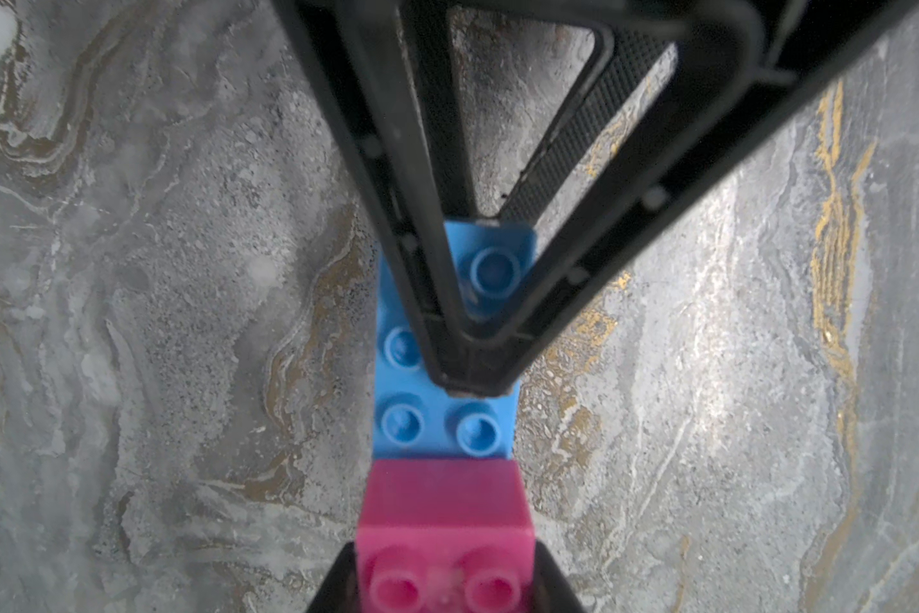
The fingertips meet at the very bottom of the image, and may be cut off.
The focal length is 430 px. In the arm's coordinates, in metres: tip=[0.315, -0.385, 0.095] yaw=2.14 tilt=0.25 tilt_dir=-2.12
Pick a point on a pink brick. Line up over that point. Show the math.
Pink brick: at (446, 597)
Spot straight below the gripper: (449, 567)
Offset right in the picture ≈ 0.002 m
Offset up in the picture ≈ 0.006 m, ignoring height (the point only appears below the landing spot because of the viewpoint)
Picture right, in the arm's axes = (cos(yaw), sin(yaw)) = (cos(2.14), sin(2.14)) = (-0.539, 0.842)
Picture up, in the arm's axes = (-sin(yaw), cos(yaw)) = (-0.842, -0.539)
Move = offset right × picture right + offset up × picture up = 0.002 × (-0.539, 0.842) + 0.006 × (-0.842, -0.539) = (-0.006, -0.002) m
Goal = tip + move = (0.315, -0.385) + (-0.006, -0.002) = (0.309, -0.387) m
Length of the move = √((-0.006)² + (-0.002)²) = 0.006 m
Lined up before the move (within 0.02 m)? 0.006 < 0.02, so yes
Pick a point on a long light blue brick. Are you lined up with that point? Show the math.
Long light blue brick: at (446, 417)
Spot straight below the gripper: (449, 567)
Offset right in the picture ≈ -0.001 m
Offset up in the picture ≈ 0.030 m
Picture right, in the arm's axes = (cos(yaw), sin(yaw)) = (cos(2.14), sin(2.14)) = (-0.539, 0.842)
Picture up, in the arm's axes = (-sin(yaw), cos(yaw)) = (-0.842, -0.539)
Move = offset right × picture right + offset up × picture up = -0.001 × (-0.539, 0.842) + 0.030 × (-0.842, -0.539) = (-0.025, -0.017) m
Goal = tip + move = (0.315, -0.385) + (-0.025, -0.017) = (0.290, -0.402) m
Length of the move = √((-0.025)² + (-0.017)²) = 0.030 m
Lined up (within 0.02 m)? 0.030 ≥ 0.02, so no
